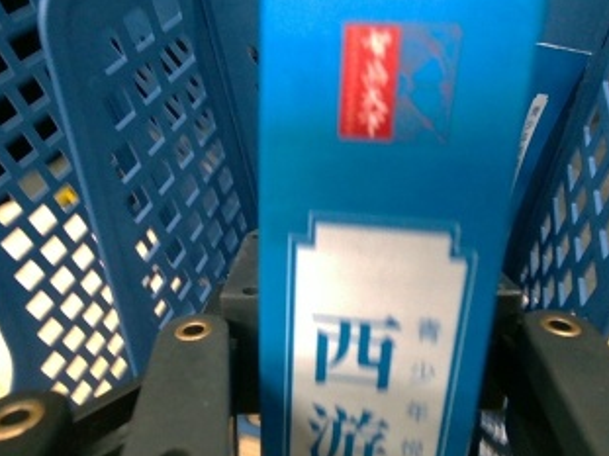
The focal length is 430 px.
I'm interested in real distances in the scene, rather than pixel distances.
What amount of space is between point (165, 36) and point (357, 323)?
0.515ft

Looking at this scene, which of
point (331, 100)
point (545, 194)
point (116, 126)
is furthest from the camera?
point (545, 194)

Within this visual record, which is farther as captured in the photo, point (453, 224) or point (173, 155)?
point (173, 155)

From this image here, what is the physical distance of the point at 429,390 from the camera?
0.068 metres

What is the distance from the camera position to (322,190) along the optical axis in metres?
0.063

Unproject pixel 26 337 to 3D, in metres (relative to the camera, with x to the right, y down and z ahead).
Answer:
(-0.143, 0.056, 0.222)

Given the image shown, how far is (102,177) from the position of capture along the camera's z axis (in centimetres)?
15.5

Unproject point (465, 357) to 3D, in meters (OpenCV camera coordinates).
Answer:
(0.025, 0.020, 0.066)

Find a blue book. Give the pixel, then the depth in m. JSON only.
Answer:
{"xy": [398, 186], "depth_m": 0.061}

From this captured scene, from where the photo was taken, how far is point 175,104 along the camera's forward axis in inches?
7.74

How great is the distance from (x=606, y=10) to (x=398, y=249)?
0.483 feet

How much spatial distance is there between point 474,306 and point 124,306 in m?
0.153

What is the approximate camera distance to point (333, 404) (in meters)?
0.070

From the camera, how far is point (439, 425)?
0.068 metres

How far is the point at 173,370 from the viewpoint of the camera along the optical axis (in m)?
0.063

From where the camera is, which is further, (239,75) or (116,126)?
(239,75)

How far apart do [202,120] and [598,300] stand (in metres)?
0.183

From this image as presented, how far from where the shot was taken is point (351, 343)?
6.8cm
